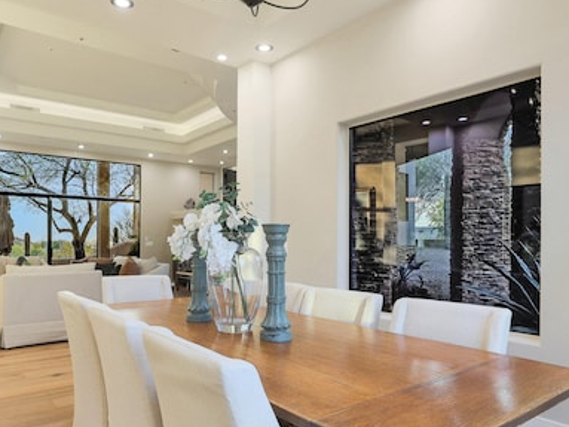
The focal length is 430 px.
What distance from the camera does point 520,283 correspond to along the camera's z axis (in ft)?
9.25

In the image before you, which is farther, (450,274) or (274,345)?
(450,274)

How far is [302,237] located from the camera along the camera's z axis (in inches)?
166

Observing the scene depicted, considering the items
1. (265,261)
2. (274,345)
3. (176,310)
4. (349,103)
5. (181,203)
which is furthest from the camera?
(181,203)

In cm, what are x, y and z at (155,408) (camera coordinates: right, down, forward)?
(-44, 67, 141)

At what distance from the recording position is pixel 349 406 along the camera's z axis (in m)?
1.06

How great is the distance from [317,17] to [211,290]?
9.11 feet

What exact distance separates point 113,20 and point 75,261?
7076mm

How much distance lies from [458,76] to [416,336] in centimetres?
196

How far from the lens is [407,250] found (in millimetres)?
3540

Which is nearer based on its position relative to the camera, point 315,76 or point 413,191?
point 413,191

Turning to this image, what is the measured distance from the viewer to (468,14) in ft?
10.0

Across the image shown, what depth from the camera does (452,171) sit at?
10.7ft

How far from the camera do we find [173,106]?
28.0 feet

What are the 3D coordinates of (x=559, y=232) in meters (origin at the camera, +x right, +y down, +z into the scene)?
(1.59, 0.12, 2.52)

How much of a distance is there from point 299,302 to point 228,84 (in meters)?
3.73

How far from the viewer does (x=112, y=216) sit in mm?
10113

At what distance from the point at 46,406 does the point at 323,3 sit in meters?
3.65

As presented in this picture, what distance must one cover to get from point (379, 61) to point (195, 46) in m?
1.79

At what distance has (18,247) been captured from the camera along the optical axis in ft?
29.2

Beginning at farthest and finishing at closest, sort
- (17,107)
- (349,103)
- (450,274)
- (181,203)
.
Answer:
(181,203)
(17,107)
(349,103)
(450,274)

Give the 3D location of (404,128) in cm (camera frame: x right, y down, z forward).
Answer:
(99, -69, 364)
